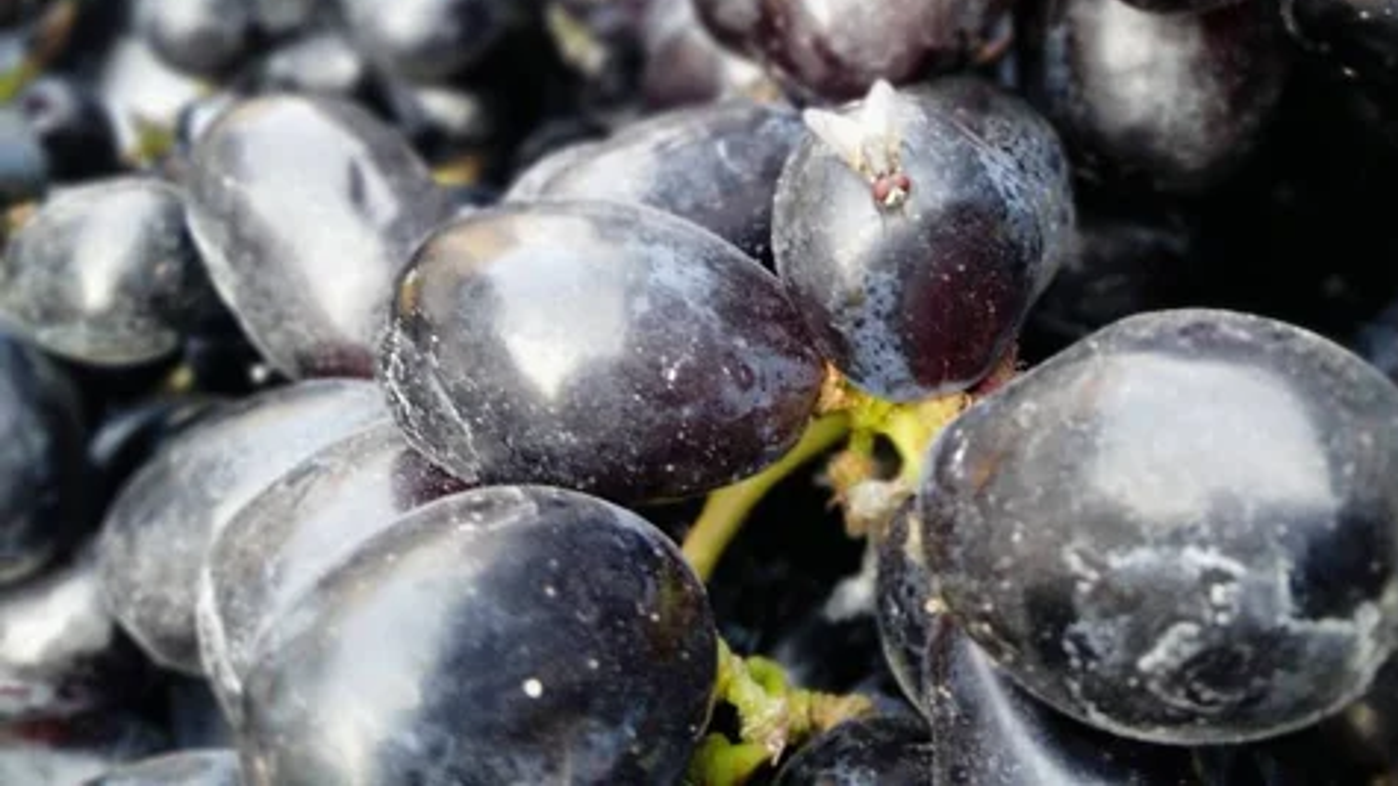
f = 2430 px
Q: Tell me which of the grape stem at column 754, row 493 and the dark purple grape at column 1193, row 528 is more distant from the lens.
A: the grape stem
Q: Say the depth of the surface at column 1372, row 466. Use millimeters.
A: about 113 mm
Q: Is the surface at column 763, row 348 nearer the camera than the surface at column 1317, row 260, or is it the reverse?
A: the surface at column 763, row 348
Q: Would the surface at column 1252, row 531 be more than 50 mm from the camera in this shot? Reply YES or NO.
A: YES
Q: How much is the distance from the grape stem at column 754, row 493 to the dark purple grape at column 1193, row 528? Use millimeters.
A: about 36 mm
